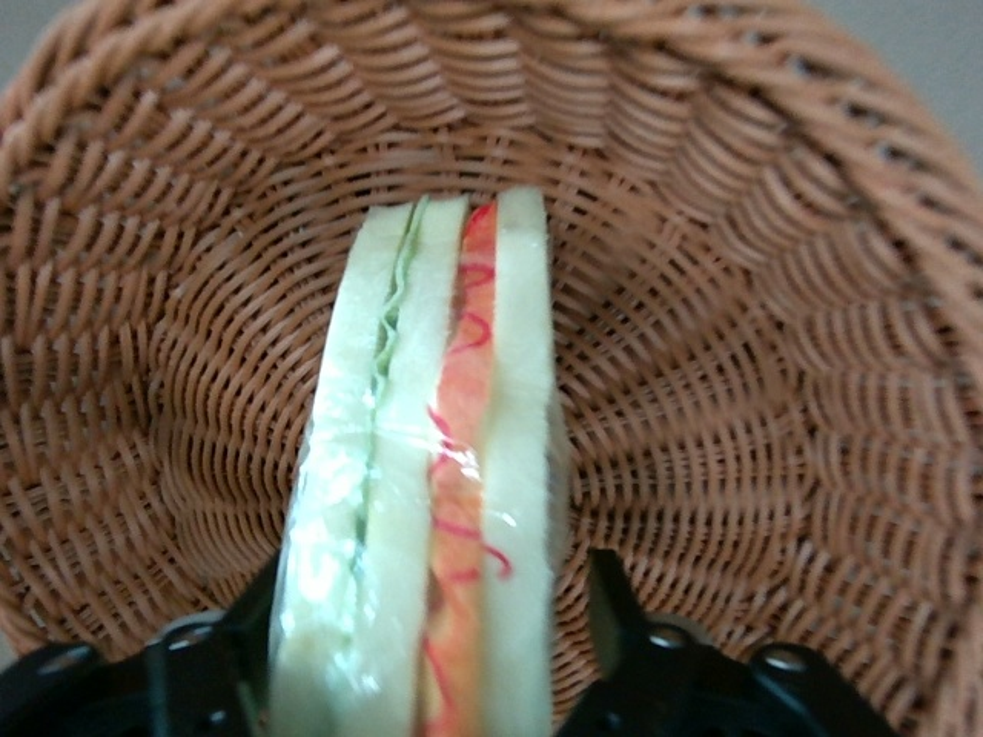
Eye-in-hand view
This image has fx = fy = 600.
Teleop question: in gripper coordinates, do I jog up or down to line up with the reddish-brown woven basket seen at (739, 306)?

up

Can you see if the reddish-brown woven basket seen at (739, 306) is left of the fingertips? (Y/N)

N

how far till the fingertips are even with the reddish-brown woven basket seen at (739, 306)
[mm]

15

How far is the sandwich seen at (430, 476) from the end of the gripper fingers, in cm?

5.9

